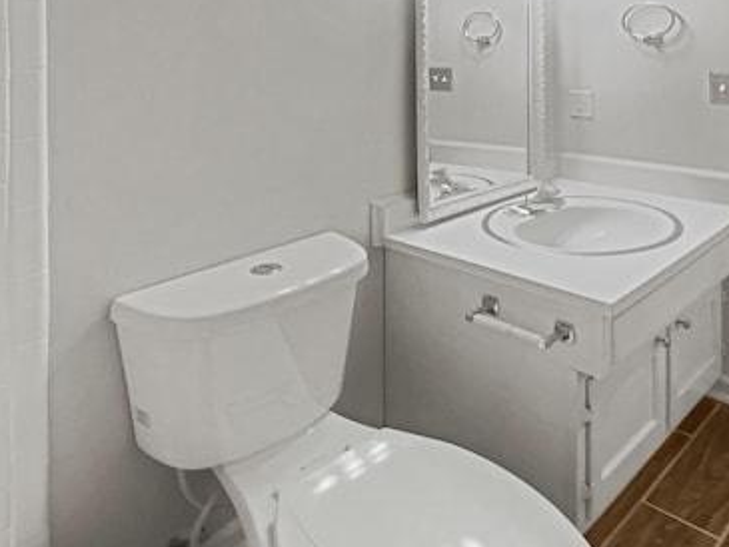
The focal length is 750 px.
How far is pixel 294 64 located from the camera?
167cm

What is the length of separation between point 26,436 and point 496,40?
1620 mm

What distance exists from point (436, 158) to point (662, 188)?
800 millimetres

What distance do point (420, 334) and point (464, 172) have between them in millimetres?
510

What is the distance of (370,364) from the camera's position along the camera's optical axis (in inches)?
78.7

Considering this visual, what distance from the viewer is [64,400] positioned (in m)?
1.40

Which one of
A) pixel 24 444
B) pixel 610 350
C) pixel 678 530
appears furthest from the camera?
pixel 678 530

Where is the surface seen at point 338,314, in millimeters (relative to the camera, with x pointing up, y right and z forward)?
(-85, -52, 1535)

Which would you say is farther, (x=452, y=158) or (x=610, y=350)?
(x=452, y=158)

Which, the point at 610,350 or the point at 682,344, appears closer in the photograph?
the point at 610,350

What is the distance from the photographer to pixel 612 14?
235cm

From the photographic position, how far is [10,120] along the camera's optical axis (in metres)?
1.17

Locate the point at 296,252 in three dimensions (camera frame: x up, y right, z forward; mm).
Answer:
(43, -144, 1615)

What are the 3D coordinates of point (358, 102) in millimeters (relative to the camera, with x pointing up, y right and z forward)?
(407, -13, 1831)

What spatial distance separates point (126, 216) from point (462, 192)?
1.02m

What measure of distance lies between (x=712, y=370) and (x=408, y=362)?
1.00 metres

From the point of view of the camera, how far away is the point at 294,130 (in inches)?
66.6

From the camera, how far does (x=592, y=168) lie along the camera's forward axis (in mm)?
2481

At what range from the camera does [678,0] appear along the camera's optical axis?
2.21 metres

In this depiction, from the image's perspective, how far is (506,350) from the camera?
67.6 inches

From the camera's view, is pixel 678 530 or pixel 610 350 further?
pixel 678 530

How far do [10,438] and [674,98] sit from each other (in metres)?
2.01

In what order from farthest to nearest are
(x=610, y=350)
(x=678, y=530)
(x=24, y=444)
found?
(x=678, y=530) → (x=610, y=350) → (x=24, y=444)
